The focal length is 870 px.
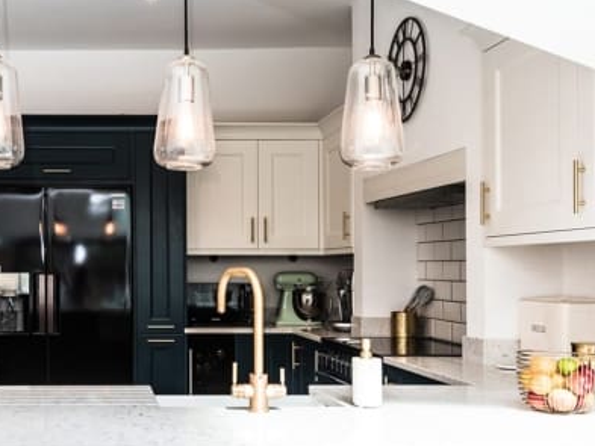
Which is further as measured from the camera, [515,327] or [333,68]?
[333,68]

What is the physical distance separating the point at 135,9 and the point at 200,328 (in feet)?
6.47

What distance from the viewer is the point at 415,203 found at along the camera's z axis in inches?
177

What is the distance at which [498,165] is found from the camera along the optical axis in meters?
3.33

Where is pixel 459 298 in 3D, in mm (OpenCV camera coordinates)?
(797, 376, 4398)

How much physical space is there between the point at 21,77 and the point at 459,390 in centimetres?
407

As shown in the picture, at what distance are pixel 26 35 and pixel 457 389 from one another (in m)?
3.77

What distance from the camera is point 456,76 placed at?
373 cm

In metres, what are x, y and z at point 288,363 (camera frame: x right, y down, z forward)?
(-0.06, 0.87, 5.37)

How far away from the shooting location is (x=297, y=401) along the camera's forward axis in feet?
8.86

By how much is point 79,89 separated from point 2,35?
64 cm

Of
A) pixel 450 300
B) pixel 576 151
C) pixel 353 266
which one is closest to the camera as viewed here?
pixel 576 151

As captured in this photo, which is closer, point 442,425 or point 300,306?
point 442,425

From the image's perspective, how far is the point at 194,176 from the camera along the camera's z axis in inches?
220

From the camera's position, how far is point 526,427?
2103mm

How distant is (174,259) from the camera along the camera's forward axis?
5.15 metres

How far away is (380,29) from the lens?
15.3 ft

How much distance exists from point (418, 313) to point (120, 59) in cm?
263

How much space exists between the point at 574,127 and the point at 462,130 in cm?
87

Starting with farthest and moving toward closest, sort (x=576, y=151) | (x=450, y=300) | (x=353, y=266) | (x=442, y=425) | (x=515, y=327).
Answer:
(x=353, y=266) > (x=450, y=300) > (x=515, y=327) > (x=576, y=151) > (x=442, y=425)

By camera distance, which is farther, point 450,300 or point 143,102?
point 143,102

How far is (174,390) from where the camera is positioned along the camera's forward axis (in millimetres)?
5133

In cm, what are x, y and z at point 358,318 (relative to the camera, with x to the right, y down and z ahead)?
(33, 53, 488)
